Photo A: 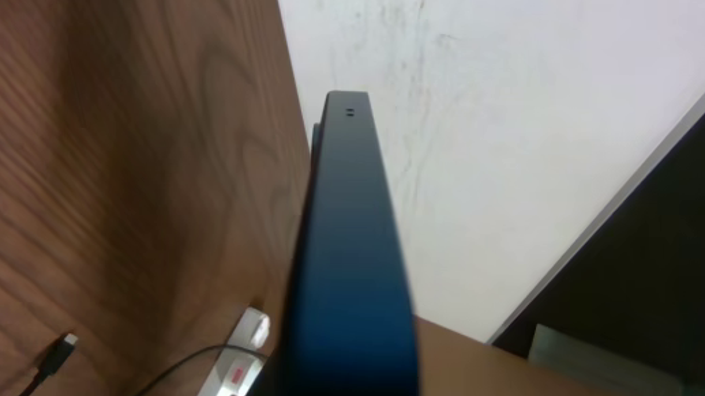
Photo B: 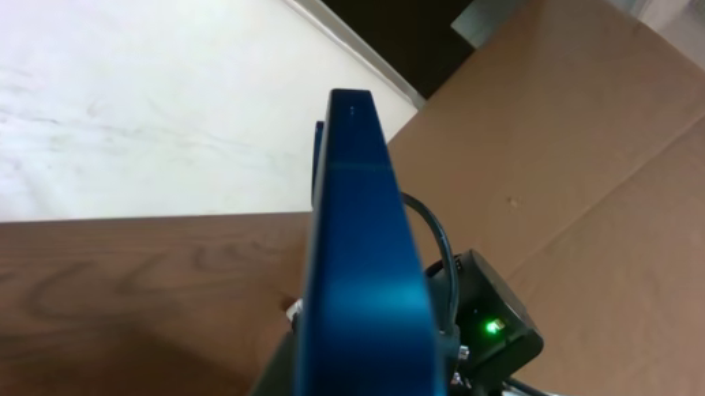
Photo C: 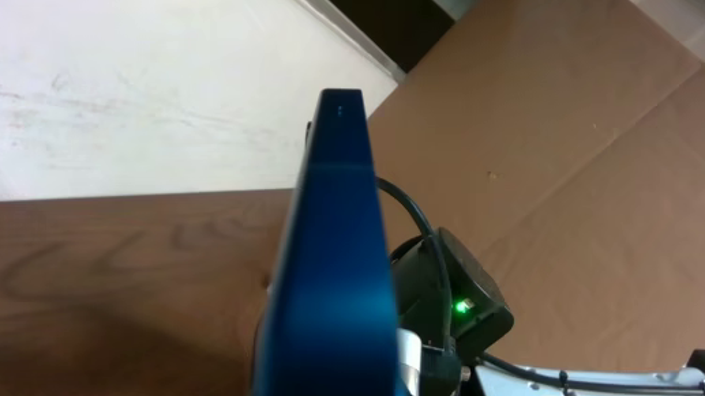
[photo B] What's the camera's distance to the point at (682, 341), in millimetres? 810 millimeters, roughly.
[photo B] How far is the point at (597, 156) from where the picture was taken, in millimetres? 882 millimeters from the camera.
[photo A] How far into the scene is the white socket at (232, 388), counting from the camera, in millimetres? 557 millimeters, roughly.
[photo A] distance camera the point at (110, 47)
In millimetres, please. Around 261 millimeters.
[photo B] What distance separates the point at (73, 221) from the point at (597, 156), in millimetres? I'd say 900 millimeters.
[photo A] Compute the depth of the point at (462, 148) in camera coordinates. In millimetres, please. It's 482 millimeters away.
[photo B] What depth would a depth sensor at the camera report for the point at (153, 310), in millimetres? The point at (153, 310) sits about 513 millimeters away.
